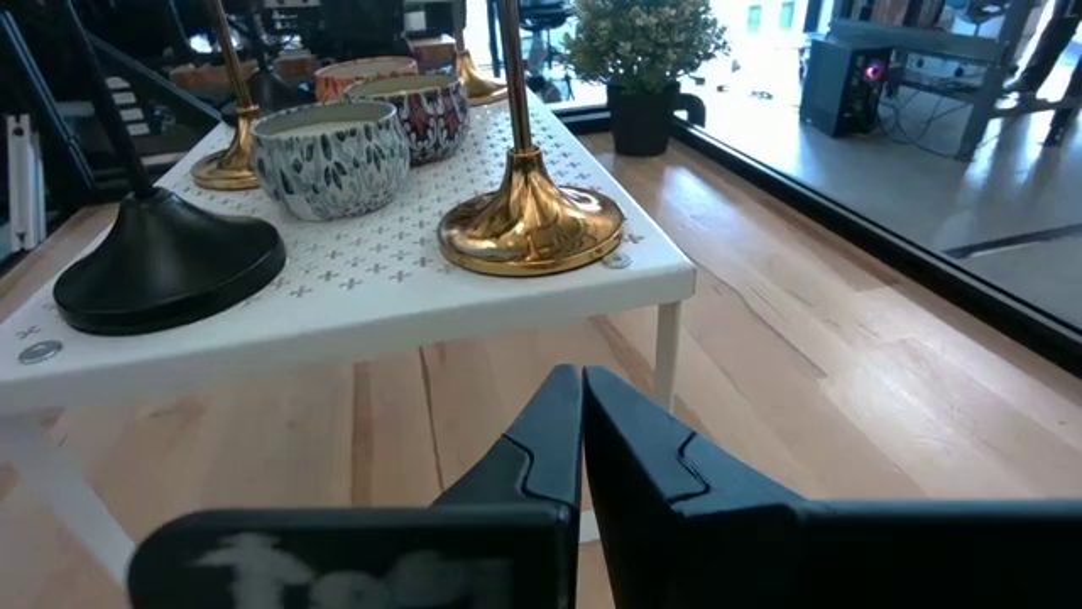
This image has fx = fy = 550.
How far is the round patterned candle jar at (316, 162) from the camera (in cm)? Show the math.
True size ≈ 5.6 cm
Opposite edges: (258, 172), (408, 147)
Size in pixels = √((408 − 258)² + (172 − 147)²) = 152 px
Distance from the camera = focal length × true size ÷ size in pixels = 550 × 5.6 ÷ 152 = 20.3 cm
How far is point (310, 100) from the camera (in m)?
0.375
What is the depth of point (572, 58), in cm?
61.1
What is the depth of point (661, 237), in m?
0.185
